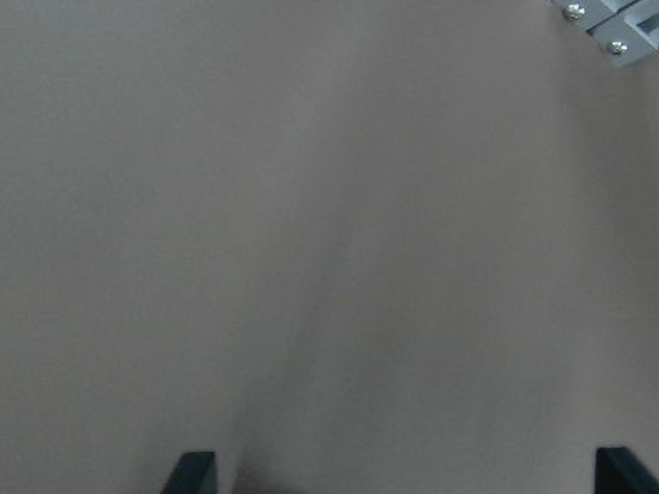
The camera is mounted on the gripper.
Where along the depth axis is the surface at (30, 256), counting from the camera?
Answer: 20.5 centimeters
dist the surface at (289, 363) to the surface at (593, 76)?
Answer: 22.8 centimeters
how far apart the surface at (30, 256) and the surface at (352, 275)
Answer: 11.2 centimeters
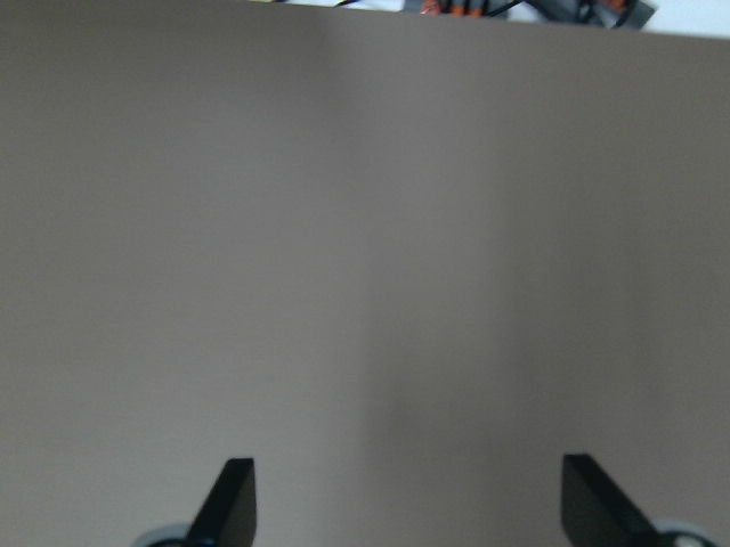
Where along the depth axis is the surface at (544, 414), counting from the camera?
Answer: 31.3 centimeters
dist the surface at (681, 446) to the surface at (635, 161)?
Answer: 19.1 centimeters
how far apart the surface at (676, 388) and the surface at (454, 276)
Answer: 15.0 centimeters
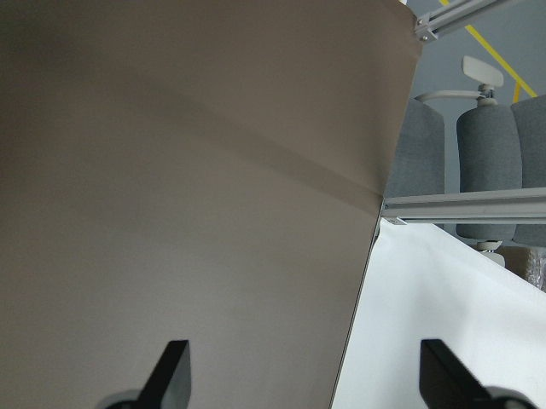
Where along the depth axis is the surface at (294, 226), counting from the camera?
Answer: 54.8 centimeters
dist the surface at (381, 66) to the surface at (294, 226)?
Answer: 30.3 centimeters
how far apart the surface at (226, 220) and the surface at (264, 233)
Answer: 5.6 centimeters
